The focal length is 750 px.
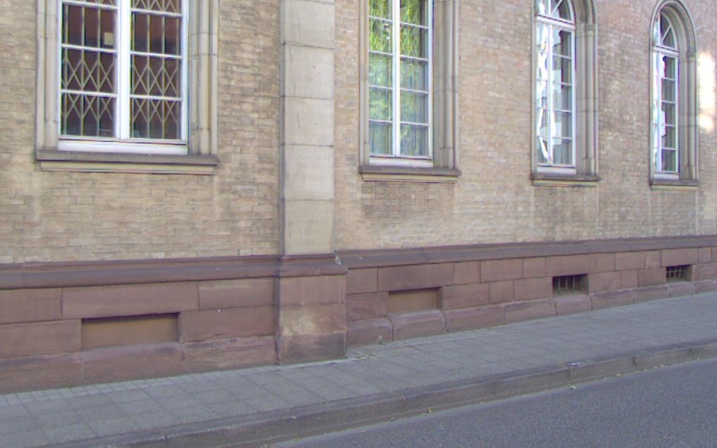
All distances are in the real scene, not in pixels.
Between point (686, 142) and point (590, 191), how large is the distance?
3017 millimetres

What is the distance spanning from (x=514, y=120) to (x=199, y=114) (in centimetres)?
467

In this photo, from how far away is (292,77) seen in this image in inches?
271

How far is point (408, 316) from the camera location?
8.29 metres

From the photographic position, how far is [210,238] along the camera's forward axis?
659 centimetres

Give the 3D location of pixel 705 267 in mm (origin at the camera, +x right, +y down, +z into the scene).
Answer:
(5754, 667, 13194)

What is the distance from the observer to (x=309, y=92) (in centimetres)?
694

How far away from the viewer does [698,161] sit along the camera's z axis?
13.1m

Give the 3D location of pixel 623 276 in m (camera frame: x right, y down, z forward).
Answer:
(3.84, 0.71, 11.43)

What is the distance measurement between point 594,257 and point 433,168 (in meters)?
3.43

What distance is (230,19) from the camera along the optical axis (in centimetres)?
664

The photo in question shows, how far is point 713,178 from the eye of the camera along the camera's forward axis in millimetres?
13544

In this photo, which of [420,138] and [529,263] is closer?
[420,138]

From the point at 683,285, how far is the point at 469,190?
526cm

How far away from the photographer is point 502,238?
9521mm

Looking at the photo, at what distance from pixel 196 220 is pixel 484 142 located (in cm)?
417

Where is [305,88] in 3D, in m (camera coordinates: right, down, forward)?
(-0.50, -1.22, 6.94)

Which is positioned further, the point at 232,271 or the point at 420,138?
the point at 420,138

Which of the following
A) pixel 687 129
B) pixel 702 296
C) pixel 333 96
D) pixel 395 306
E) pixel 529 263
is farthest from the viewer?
pixel 687 129

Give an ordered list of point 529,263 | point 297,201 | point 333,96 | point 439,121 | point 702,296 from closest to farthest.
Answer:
point 297,201 → point 333,96 → point 439,121 → point 529,263 → point 702,296

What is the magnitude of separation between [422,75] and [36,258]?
16.3 feet

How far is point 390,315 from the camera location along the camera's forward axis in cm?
814

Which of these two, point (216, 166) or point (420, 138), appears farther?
point (420, 138)
